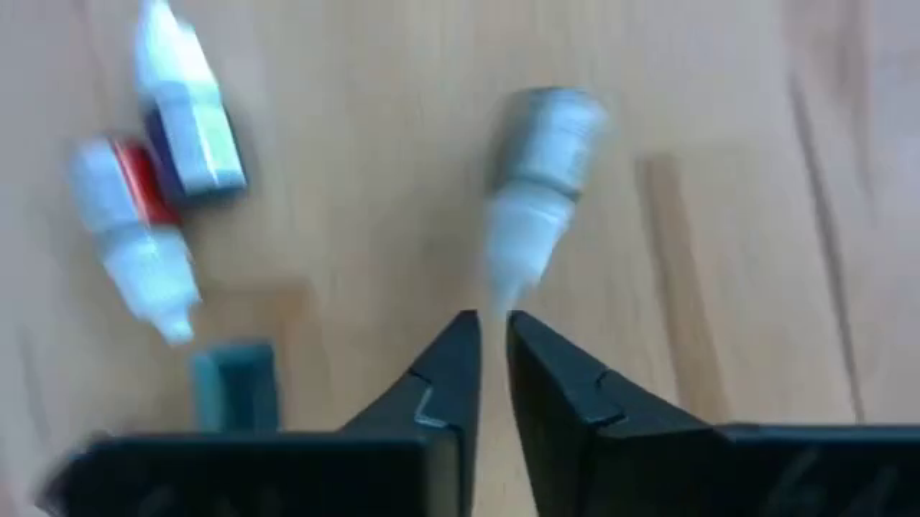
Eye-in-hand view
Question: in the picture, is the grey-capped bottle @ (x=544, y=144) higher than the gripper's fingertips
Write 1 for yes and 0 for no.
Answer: 1

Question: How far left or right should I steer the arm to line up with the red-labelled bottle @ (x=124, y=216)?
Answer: 0.085m to the left

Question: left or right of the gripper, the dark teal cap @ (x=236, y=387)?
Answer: left

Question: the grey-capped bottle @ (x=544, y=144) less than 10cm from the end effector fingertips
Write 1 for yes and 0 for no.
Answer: 1

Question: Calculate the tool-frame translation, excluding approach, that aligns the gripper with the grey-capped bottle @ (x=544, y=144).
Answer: 0.010m to the right / 0.042m up

